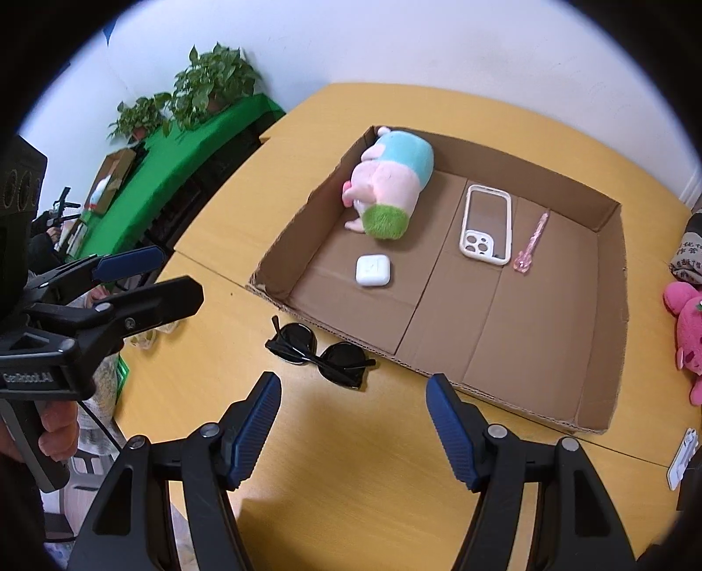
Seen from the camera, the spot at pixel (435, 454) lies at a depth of 10.2in.
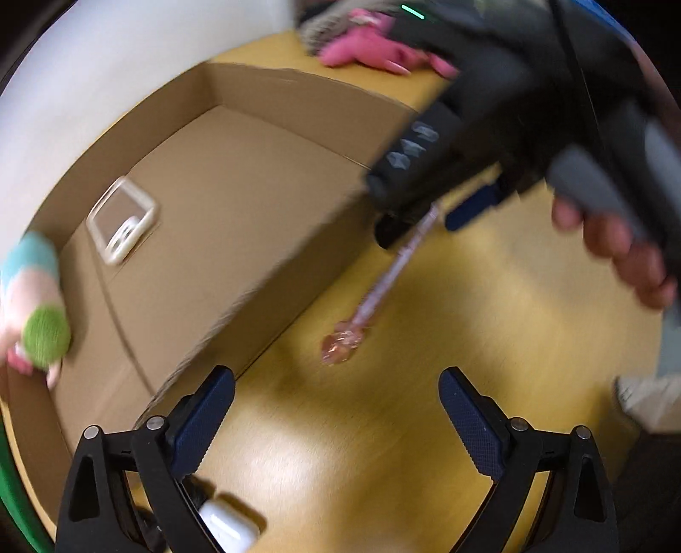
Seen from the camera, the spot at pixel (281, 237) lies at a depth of 7.5in.
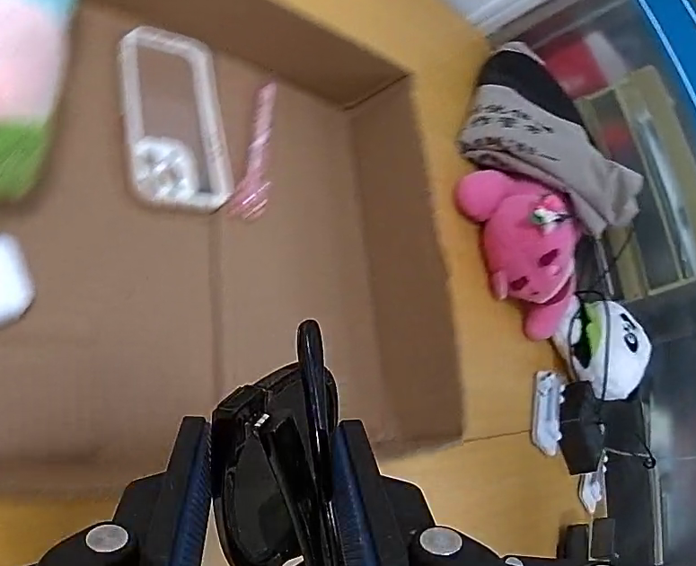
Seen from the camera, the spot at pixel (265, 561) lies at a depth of 4.8in.
